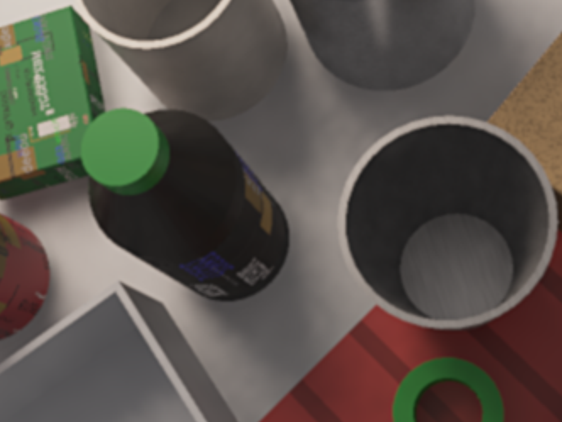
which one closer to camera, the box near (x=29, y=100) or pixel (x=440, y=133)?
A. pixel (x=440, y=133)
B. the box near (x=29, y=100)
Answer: A.
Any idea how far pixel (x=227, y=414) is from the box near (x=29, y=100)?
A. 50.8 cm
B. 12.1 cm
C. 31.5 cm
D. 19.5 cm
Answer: D.
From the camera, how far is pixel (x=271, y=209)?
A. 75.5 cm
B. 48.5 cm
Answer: B.
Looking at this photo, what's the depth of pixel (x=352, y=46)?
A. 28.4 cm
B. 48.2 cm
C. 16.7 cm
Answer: B.
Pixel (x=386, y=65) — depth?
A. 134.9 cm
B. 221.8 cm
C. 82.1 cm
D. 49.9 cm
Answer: D.
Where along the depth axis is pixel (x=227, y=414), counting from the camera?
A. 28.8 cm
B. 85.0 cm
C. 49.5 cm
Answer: C.
